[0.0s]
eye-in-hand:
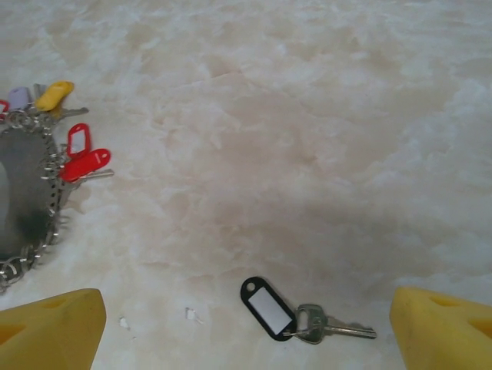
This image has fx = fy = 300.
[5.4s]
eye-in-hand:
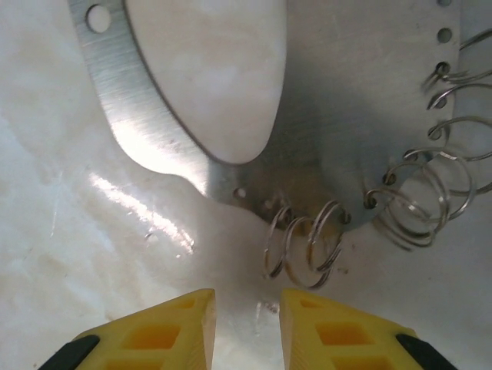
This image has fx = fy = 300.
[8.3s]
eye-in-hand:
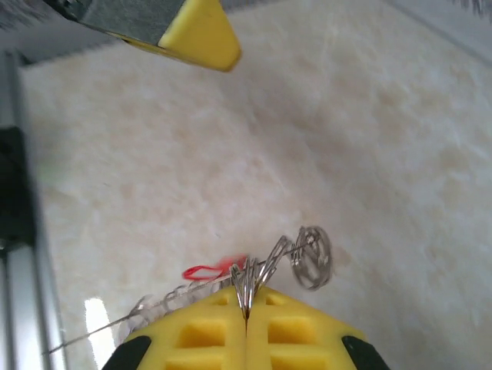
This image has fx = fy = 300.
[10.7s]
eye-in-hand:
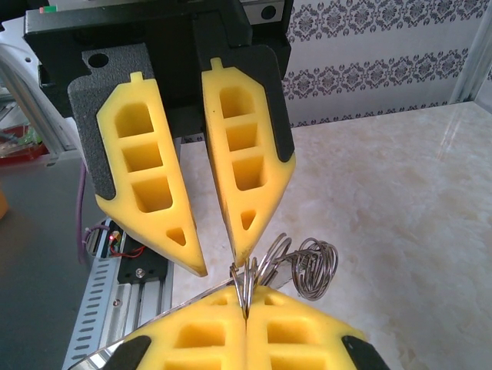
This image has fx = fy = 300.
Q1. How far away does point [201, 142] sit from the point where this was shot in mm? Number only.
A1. 696

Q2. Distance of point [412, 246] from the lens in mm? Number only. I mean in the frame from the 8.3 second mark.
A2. 332

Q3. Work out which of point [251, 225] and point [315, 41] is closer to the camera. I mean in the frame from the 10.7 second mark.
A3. point [251, 225]

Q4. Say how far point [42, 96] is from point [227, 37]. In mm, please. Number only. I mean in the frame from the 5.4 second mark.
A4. 69

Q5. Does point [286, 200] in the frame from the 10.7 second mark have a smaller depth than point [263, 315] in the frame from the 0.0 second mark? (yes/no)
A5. no

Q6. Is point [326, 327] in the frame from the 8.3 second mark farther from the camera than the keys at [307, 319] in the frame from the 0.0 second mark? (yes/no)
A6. no

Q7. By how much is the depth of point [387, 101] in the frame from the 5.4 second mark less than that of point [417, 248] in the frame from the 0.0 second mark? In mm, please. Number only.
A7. 117

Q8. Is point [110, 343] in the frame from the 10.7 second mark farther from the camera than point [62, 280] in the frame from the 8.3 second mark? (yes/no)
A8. yes

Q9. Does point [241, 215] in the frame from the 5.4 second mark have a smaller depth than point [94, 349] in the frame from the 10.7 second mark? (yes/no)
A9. yes

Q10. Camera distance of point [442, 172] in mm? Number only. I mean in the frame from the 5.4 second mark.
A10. 98

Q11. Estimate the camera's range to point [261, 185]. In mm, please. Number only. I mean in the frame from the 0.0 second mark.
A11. 255

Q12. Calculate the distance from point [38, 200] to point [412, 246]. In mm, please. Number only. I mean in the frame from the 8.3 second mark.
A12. 445

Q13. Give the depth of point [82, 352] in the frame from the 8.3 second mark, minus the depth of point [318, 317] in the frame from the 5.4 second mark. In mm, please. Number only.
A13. 208

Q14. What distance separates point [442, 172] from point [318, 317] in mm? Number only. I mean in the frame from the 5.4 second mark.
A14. 66

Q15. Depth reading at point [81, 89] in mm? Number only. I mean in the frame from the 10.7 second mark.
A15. 90

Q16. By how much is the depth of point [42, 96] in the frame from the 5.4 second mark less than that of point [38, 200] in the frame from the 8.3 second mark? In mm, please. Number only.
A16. 262

